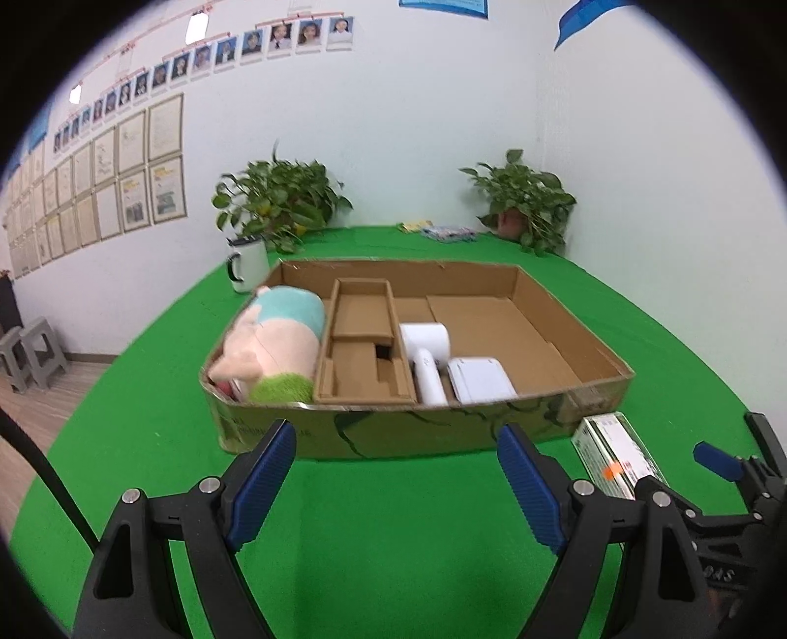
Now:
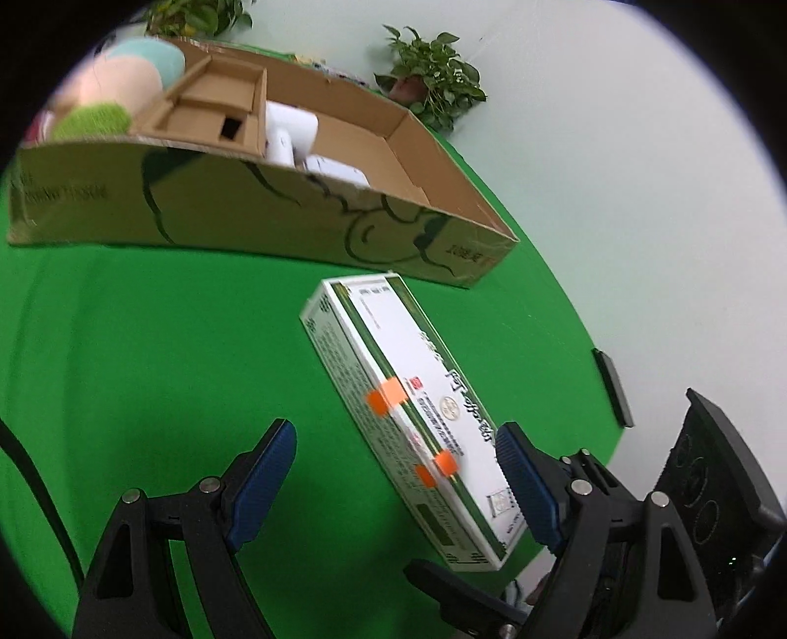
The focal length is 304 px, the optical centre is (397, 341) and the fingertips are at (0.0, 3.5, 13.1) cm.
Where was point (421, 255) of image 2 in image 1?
[553, 423]
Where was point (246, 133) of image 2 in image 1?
[397, 379]
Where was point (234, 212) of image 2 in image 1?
[406, 437]
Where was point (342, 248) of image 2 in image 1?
[490, 438]
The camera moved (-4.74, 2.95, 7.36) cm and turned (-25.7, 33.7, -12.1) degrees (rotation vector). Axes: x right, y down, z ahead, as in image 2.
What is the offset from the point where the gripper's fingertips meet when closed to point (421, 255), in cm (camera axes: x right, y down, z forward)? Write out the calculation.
Match in image 1: (553, 423)
Lens distortion: too large to triangulate
Depth by eye: about 24.0 cm
Right of the camera: about 1.9 cm
Down from the camera: about -7.0 cm
From the fingertips = (right, down, depth) - fingertips = (1.9, -7.0, 24.0) - (0.0, 3.5, 13.1) = (1.9, -10.5, 10.9) cm
Between the fingers? no
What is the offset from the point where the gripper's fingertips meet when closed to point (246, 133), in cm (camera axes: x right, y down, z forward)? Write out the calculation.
Match in image 1: (397, 379)
Lens distortion: too large to triangulate
Depth by eye: about 12.4 cm
Right of the camera: about -8.5 cm
Down from the camera: about -11.7 cm
From the fingertips = (right, down, depth) - fingertips = (-8.5, -11.7, 12.4) - (0.0, 3.5, 13.1) = (-8.5, -15.2, -0.7) cm
Between the fingers? no
